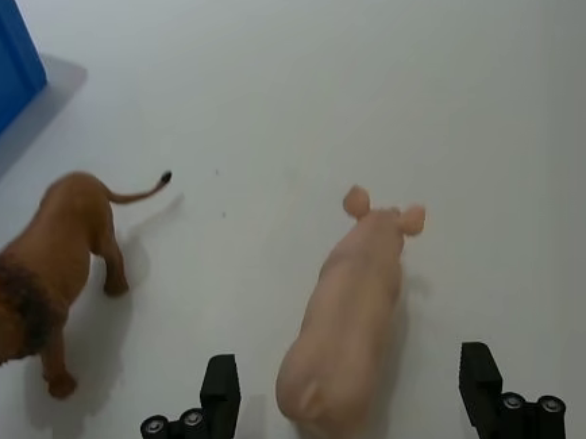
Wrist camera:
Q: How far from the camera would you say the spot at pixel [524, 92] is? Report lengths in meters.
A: 0.299 meters
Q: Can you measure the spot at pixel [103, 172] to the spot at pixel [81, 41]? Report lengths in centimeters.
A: 11.5 centimeters
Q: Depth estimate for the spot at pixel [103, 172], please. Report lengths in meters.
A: 0.264 meters
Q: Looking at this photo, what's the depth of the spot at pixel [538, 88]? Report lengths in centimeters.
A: 30.2 centimeters
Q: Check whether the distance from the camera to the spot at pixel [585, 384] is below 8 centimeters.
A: nope
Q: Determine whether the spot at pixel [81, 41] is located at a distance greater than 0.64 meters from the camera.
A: nope
